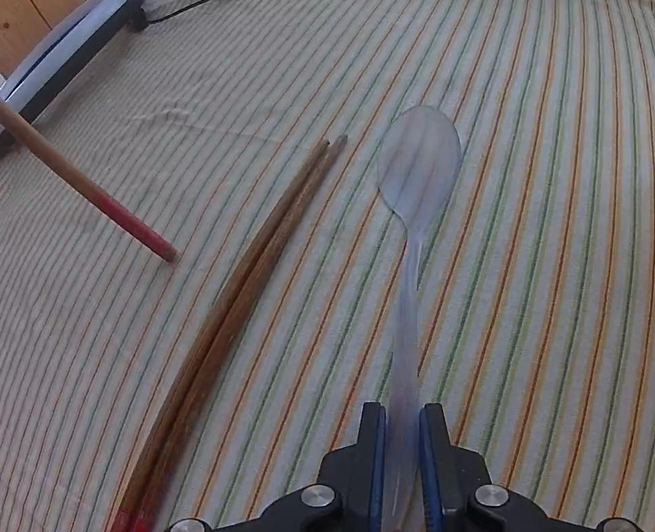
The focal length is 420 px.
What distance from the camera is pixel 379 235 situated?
0.156 m

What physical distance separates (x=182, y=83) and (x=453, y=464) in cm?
26.7

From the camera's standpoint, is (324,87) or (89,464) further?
(324,87)

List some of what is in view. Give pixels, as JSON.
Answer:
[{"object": "clear plastic spoon", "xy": [417, 171]}]

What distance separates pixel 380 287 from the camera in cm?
14.5

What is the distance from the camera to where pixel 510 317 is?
128 millimetres

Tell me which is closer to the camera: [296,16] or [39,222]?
[39,222]

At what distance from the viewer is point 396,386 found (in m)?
0.127

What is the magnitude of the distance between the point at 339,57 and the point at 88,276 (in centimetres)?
17.8

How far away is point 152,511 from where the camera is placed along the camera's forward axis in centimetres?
12.8

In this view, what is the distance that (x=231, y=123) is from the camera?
21.2cm

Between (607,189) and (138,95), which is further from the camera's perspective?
(138,95)

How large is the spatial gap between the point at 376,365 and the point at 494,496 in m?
0.069

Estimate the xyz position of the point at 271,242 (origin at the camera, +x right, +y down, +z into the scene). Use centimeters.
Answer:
(-2.2, -0.9, 16.1)

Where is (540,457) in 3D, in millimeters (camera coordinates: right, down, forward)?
(63, 57, 105)

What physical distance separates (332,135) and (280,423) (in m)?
0.126

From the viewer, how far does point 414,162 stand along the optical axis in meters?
0.166

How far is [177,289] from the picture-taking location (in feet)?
0.556
